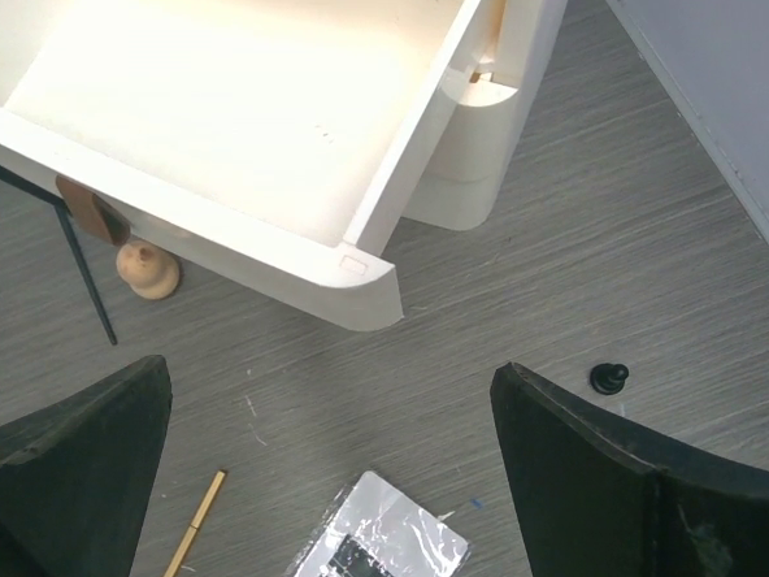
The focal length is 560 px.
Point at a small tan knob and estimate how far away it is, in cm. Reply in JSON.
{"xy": [150, 270], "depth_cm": 39.8}
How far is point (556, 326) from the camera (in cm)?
38.9
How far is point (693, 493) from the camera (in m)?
0.066
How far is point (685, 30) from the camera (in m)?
0.444
